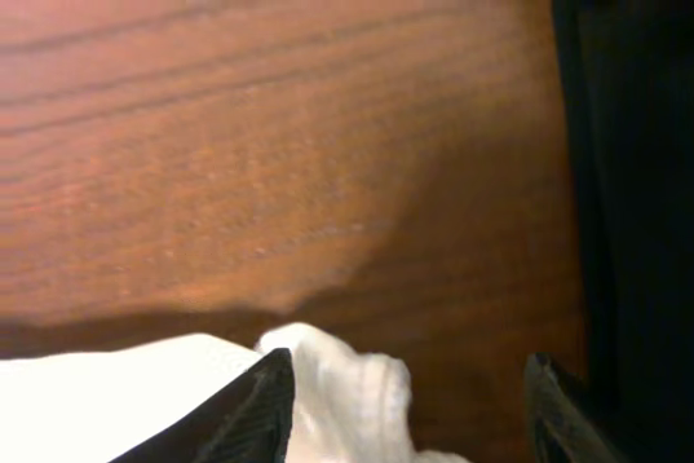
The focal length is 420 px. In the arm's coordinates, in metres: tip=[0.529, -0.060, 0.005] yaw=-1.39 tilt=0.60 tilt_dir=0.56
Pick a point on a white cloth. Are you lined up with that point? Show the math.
White cloth: pixel (344, 380)
Where the gripper would land, going straight down: (422, 372)
Offset right in the picture ≈ -0.017 m
Offset up in the picture ≈ -0.001 m
Picture right, in the arm's axes = (cos(yaw), sin(yaw)) = (cos(-1.39), sin(-1.39)) = (0.180, -0.984)
Picture up, in the arm's axes = (-sin(yaw), cos(yaw)) = (0.984, 0.180)
Move = offset right × picture right + offset up × picture up = -0.017 × (0.180, -0.984) + (-0.001) × (0.984, 0.180) = (-0.004, 0.017) m
Target = tip + move = (0.529, -0.060) + (-0.004, 0.017) = (0.525, -0.043) m
Distance to move = √((-0.004)² + 0.017²) = 0.017 m
Lined up (within 0.02 m)? 0.017 < 0.02, so yes
